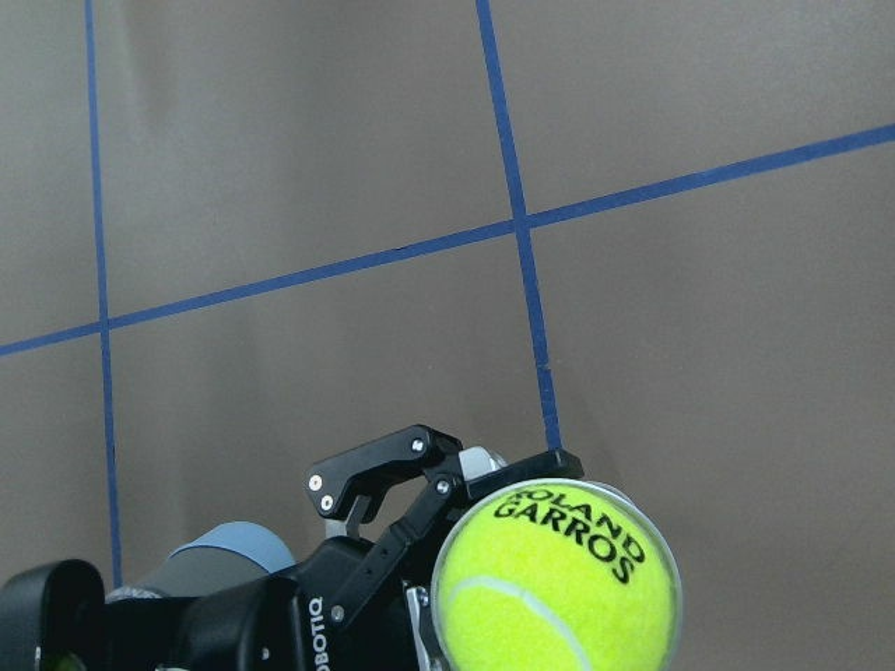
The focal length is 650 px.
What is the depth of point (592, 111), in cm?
44.5
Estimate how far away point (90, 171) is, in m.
0.62
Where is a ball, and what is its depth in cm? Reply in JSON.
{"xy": [557, 579], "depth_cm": 17.0}
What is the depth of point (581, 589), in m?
0.17
